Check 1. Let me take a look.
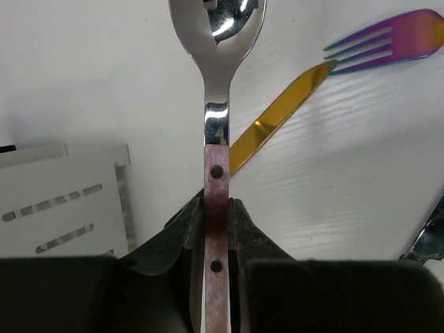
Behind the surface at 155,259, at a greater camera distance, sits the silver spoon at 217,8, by 5.0 centimeters.
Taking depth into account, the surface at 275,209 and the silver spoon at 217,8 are 14.3 centimeters apart.
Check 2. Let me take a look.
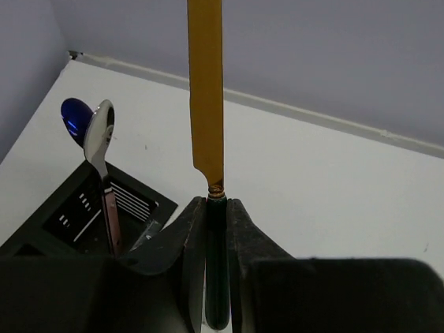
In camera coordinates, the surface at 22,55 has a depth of 47.1 centimeters.
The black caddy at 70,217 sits 32.1 centimeters from the camera.
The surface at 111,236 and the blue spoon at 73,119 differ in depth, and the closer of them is the blue spoon at 73,119.
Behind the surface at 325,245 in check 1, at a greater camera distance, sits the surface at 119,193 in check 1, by 10.0 centimeters.
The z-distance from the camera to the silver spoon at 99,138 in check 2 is 29.2 centimeters.
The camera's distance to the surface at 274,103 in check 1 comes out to 20.5 centimeters.
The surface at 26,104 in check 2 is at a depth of 49.8 centimeters.
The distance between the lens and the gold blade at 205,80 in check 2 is 11.6 centimeters.
